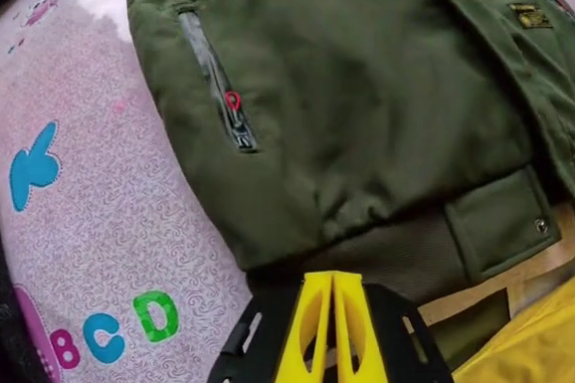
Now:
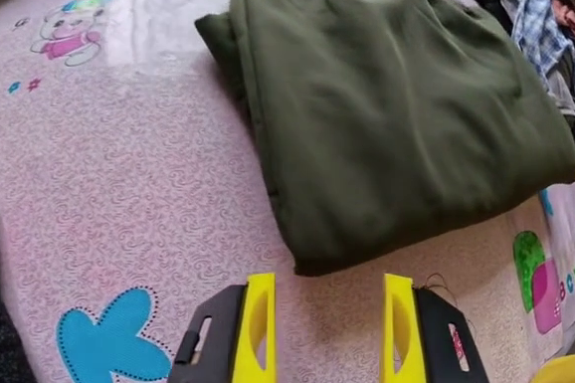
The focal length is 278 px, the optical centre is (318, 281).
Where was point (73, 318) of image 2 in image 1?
[18, 156]
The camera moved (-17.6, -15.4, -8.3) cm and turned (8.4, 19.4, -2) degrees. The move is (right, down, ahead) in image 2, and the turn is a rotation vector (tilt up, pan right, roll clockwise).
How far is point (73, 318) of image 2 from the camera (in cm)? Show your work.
Match in image 1: (18, 156)
Lens distortion: too large to triangulate
Estimated depth ~ 15.6 cm
